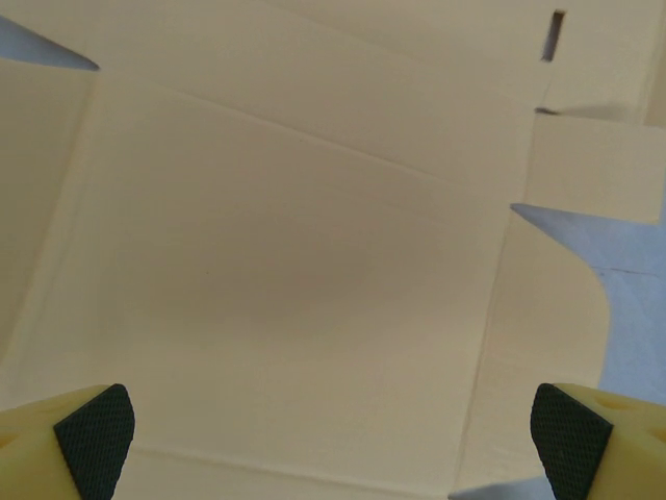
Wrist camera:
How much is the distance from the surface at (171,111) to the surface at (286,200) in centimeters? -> 4.4 centimeters
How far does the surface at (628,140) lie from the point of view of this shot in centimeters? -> 16.1 centimeters
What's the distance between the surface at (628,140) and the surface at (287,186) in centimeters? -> 13.8 centimeters
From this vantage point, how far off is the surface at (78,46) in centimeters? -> 12.0 centimeters
